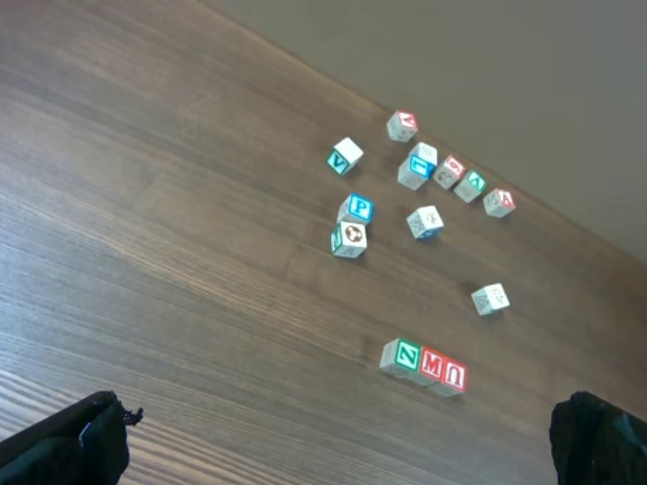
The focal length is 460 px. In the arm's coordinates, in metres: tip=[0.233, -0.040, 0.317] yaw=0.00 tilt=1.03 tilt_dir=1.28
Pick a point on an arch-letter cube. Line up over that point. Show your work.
Arch-letter cube: pixel (348, 234)
Where the gripper would land: (161, 478)
Error right in the picture ≈ 0.147 m
Error up in the picture ≈ 0.249 m
Picture right, in the arm's axes = (cos(yaw), sin(yaw)) = (cos(0.00), sin(0.00)) = (1.000, 0.000)
Picture up, in the arm's axes = (-sin(yaw), cos(yaw)) = (0.000, 1.000)
Move = error right × picture right + error up × picture up = 0.147 × (1.000, 0.000) + 0.249 × (0.000, 1.000) = (0.147, 0.249) m
New position = tip + move = (0.233, -0.040) + (0.147, 0.249) = (0.380, 0.209) m
Distance to move = √(0.147² + 0.249²) = 0.289 m
Lined up before the move (within 0.02 m)? 0.289 ≥ 0.02, so no
